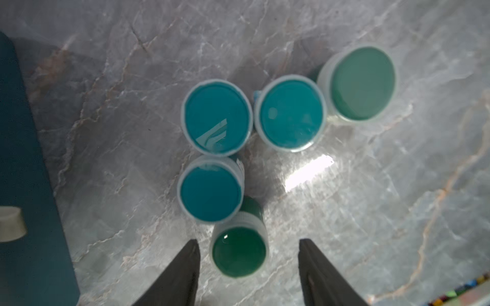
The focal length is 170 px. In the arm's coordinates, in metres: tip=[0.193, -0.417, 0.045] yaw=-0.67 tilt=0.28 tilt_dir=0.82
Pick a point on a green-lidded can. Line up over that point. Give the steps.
Green-lidded can: pixel (239, 246)
Going straight down, the gripper lands at: (246, 247)
Gap right in the picture ≈ -0.005 m
Gap up in the picture ≈ 0.003 m
Picture right, in the arm's axes = (cos(yaw), sin(yaw)) = (cos(-0.67), sin(-0.67)) = (0.784, -0.621)
Picture up, in the arm's axes = (-sin(yaw), cos(yaw)) = (0.621, 0.784)
Move = gap right × picture right + gap up × picture up = -0.005 × (0.784, -0.621) + 0.003 × (0.621, 0.784) = (-0.002, 0.005) m
Target = tip + move = (0.193, -0.417) + (-0.002, 0.005) = (0.191, -0.412) m
Distance to move = √((-0.002)² + 0.005²) = 0.005 m
Lined up already (within 0.02 m)? 0.005 < 0.02, so yes
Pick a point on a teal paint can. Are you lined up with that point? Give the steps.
Teal paint can: pixel (217, 117)
Going straight down, the gripper lands at: (246, 247)
Gap right in the picture ≈ -0.014 m
Gap up in the picture ≈ 0.067 m
Picture right, in the arm's axes = (cos(yaw), sin(yaw)) = (cos(-0.67), sin(-0.67)) = (0.784, -0.621)
Picture up, in the arm's axes = (-sin(yaw), cos(yaw)) = (0.621, 0.784)
Move = gap right × picture right + gap up × picture up = -0.014 × (0.784, -0.621) + 0.067 × (0.621, 0.784) = (0.031, 0.061) m
Target = tip + move = (0.193, -0.417) + (0.031, 0.061) = (0.224, -0.356) m
Distance to move = √(0.031² + 0.061²) = 0.068 m
Lined up (within 0.02 m)? 0.068 ≥ 0.02, so no
